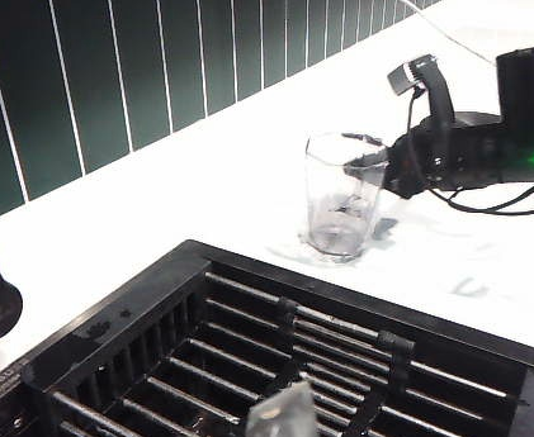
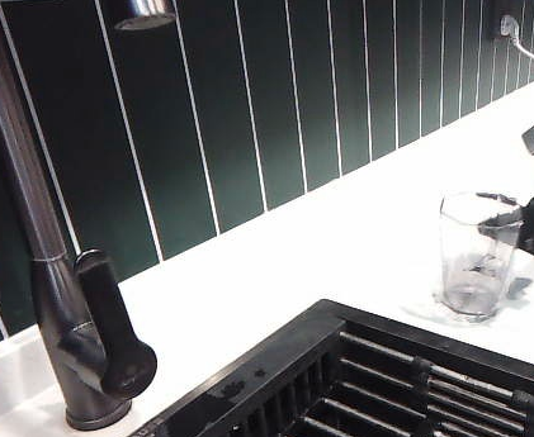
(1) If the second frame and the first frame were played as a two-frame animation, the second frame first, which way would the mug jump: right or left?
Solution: left
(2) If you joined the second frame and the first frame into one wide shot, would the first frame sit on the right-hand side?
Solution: yes
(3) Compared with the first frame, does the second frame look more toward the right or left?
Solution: left
